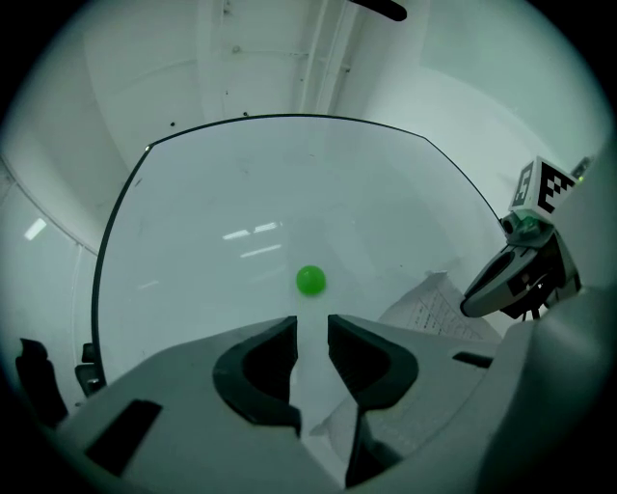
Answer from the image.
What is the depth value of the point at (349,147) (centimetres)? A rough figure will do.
30 cm
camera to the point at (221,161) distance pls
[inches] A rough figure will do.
9 in
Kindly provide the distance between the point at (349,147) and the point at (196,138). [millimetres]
385 mm
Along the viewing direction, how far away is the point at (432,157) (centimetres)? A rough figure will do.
42 cm
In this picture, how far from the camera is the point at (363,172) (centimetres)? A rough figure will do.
26 cm
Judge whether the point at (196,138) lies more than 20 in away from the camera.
no
